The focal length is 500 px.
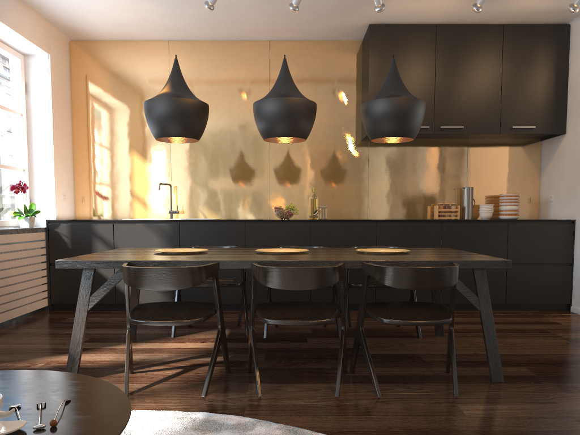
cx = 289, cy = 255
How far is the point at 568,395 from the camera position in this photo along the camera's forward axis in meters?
2.58

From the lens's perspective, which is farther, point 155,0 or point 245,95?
point 245,95

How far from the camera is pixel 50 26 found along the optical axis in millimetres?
4911

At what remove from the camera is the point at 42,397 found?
48.7 inches

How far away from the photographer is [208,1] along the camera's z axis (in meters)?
3.86

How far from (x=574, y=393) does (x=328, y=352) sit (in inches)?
56.9

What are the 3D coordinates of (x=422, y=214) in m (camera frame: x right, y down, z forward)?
(1.45, -0.45, 5.48)

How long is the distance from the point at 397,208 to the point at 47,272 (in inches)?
143

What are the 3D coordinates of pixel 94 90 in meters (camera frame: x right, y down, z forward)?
(-2.10, -1.76, 5.38)

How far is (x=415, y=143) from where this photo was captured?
5.42 m

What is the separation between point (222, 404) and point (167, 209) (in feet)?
11.2

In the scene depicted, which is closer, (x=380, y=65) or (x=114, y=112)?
(x=380, y=65)

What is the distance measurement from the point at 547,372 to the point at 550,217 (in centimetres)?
281

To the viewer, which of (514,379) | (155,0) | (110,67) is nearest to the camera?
(514,379)

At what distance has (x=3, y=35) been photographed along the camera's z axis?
4.36m

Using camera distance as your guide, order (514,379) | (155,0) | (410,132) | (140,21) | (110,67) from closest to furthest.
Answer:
(514,379) < (410,132) < (155,0) < (140,21) < (110,67)

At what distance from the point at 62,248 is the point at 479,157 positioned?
173 inches

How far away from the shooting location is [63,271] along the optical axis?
4.82 m

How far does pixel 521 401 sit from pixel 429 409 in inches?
19.7

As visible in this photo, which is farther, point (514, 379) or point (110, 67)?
point (110, 67)

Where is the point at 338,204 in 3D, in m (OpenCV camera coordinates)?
(0.53, -0.56, 5.47)

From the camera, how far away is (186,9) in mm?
4538

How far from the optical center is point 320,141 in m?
5.42
